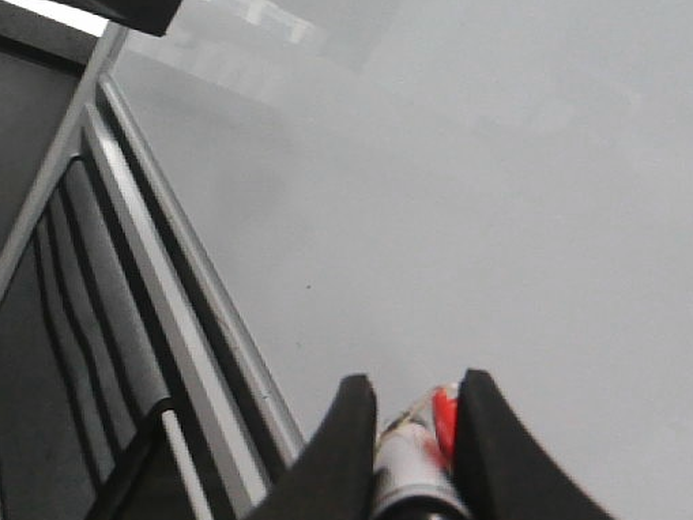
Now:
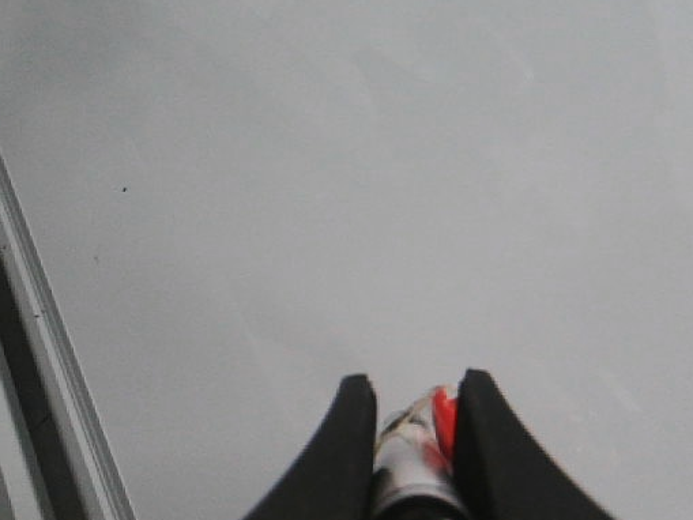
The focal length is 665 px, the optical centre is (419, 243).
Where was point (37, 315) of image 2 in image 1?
[265, 396]
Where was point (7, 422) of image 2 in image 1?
[259, 485]
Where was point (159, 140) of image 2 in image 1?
[327, 242]
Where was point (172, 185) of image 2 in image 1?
[342, 276]
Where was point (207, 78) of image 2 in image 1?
[353, 184]
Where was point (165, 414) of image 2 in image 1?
hidden
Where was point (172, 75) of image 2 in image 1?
[328, 188]
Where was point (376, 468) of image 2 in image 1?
on the gripper
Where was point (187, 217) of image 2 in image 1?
[356, 299]
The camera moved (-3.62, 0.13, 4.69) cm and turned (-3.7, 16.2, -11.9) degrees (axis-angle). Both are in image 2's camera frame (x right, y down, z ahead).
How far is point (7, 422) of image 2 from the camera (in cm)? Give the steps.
Match in image 1: (259, 485)
Lens distortion: small
With the camera's turn undone = (259, 485) rotated by (3.7, -16.2, 11.9) degrees = (-3, 402)
Shift in y = 402 - 422 = -20 px
Pixels from centre = 402 - 243 = 159 px
Depth = (focal length * move down - pixels from centre * move ahead) / shift = (665 * 0.13 - 159 * 4.69) / (-20) = (86.45 - 745.71) / (-20) = -659.26 / (-20) = 33.0 cm
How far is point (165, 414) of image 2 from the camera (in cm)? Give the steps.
Match in image 1: hidden, so can't triangulate
Estimated depth ≈ 28.3 cm
